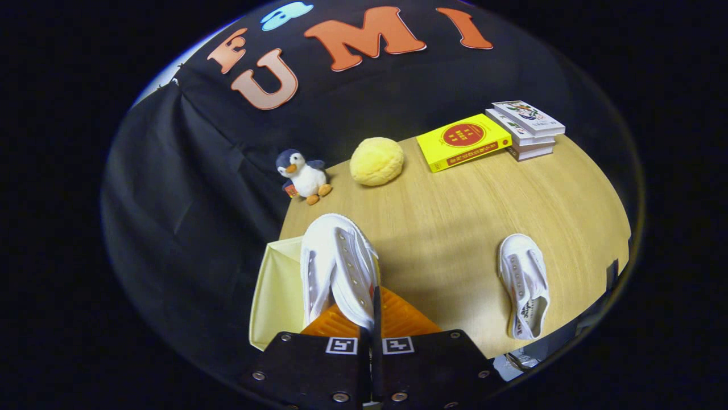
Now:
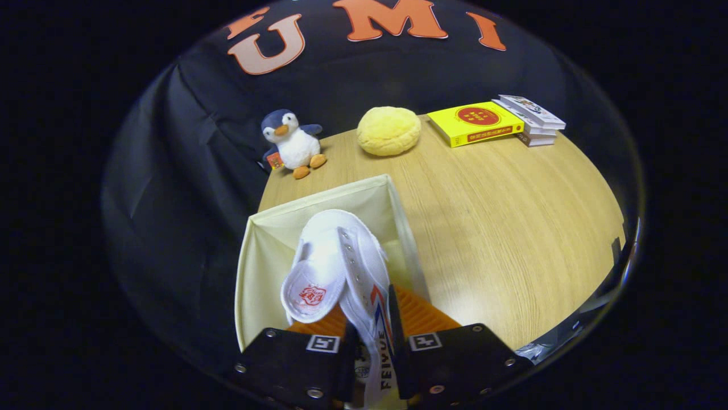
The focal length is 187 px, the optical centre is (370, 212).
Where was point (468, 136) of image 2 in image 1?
[448, 160]
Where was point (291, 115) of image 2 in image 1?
[297, 154]
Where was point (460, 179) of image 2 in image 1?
[432, 206]
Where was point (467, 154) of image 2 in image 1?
[446, 178]
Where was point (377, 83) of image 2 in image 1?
[371, 110]
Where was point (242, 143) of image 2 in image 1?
[268, 169]
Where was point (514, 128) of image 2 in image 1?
[500, 144]
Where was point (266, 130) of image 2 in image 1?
[279, 168]
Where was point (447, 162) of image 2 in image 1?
[425, 188]
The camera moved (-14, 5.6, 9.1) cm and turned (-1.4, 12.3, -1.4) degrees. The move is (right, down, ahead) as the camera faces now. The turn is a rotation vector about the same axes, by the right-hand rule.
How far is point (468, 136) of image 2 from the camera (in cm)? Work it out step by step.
Same point in image 1: (448, 160)
Lens distortion: too large to triangulate
Depth by eye: about 39.4 cm
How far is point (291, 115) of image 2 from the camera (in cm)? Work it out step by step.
Same point in image 1: (297, 154)
Lens distortion: too large to triangulate
Depth by eye: about 39.0 cm
